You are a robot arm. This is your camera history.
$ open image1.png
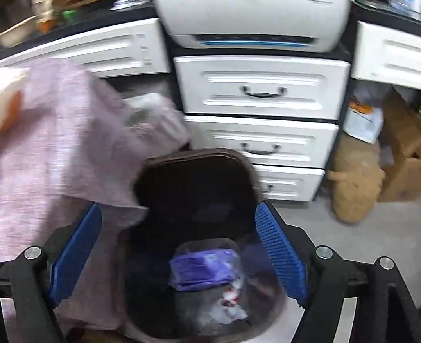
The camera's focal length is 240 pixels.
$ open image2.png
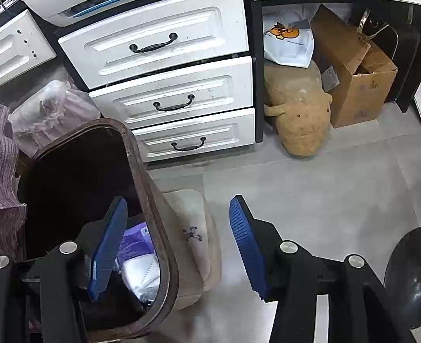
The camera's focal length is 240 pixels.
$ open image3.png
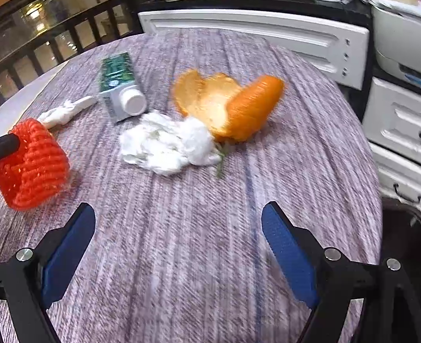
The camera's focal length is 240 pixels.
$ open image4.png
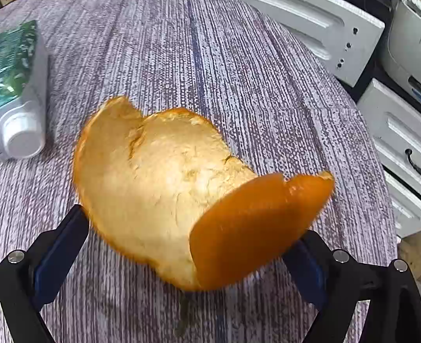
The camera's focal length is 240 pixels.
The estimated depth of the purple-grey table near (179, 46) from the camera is 0.191 meters.
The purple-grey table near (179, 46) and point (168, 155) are 0.138 meters apart.
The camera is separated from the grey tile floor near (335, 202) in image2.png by 0.739 meters.
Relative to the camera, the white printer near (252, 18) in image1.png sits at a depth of 0.406 meters.
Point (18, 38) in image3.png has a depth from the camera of 0.824 meters.
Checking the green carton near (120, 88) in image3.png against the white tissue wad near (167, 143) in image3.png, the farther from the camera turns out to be the green carton.
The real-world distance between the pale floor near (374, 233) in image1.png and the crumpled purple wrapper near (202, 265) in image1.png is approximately 0.723 meters.
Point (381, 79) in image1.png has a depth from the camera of 0.469 meters.
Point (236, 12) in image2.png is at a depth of 0.429 meters.
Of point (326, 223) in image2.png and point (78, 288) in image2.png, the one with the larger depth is point (326, 223) in image2.png.
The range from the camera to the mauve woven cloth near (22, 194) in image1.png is 0.159 meters.
